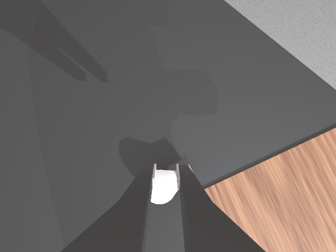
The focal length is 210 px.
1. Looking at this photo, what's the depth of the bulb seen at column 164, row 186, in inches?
6.5 inches
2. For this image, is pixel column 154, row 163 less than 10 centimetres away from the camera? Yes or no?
no
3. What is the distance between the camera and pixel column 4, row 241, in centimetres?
19.3 centimetres
